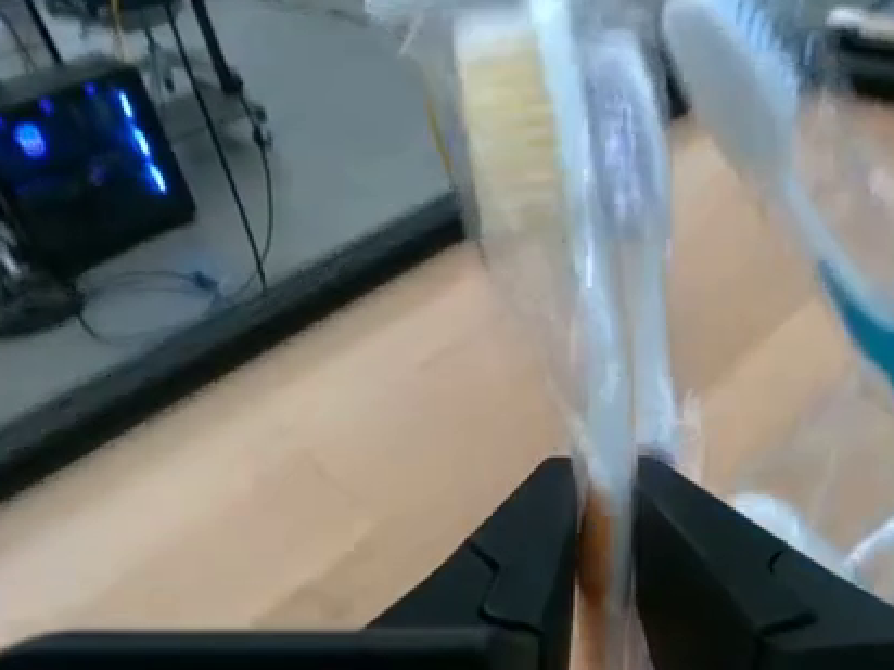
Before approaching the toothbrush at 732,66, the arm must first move 2 cm to the right and 6 cm up.
